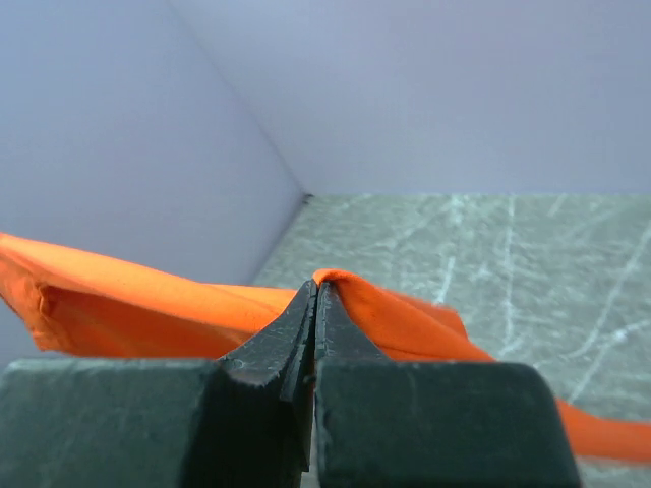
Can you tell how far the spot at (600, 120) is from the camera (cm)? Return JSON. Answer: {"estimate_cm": 60.1}
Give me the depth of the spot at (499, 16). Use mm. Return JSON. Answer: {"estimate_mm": 553}
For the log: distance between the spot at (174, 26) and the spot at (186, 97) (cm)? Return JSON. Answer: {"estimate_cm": 14.2}
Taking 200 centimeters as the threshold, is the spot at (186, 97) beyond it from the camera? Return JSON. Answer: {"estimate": false}
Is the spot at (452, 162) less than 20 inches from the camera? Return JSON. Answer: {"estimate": false}
